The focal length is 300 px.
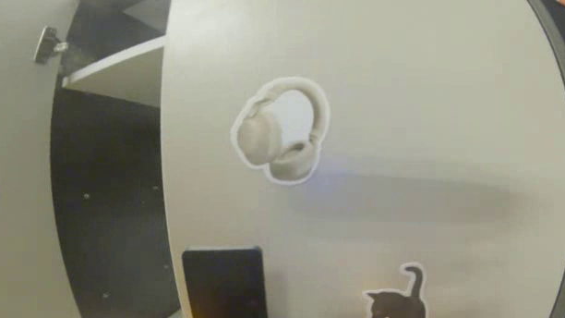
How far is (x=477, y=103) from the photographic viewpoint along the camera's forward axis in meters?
0.137

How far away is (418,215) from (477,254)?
4.5 centimetres

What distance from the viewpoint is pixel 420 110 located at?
142 millimetres

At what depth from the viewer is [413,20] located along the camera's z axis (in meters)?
0.147

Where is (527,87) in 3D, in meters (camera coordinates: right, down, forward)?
(0.146, -0.058, 0.131)

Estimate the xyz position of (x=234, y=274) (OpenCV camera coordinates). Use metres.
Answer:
(-0.020, 0.053, 0.112)

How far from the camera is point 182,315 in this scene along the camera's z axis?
46.5cm

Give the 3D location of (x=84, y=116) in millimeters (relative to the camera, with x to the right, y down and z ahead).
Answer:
(-272, -80, 345)

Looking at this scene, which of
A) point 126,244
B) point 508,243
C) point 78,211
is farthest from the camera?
point 126,244

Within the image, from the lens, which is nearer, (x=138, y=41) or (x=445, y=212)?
(x=445, y=212)

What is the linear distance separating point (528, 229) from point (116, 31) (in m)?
0.565

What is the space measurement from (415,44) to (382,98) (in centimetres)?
4.5

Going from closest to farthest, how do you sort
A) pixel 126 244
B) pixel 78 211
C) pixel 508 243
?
pixel 508 243 → pixel 78 211 → pixel 126 244

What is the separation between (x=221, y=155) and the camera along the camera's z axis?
15.6 centimetres

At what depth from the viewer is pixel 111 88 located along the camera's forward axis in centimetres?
36.4

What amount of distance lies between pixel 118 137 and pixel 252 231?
0.367 metres

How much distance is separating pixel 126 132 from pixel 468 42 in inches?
18.14

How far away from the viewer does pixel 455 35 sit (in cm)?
14.2

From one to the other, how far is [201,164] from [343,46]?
10.6 cm

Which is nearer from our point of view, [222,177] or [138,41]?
[222,177]

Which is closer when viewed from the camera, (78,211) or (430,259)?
(430,259)

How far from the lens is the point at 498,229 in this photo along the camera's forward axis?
0.418 ft

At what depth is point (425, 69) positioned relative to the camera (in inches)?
5.64
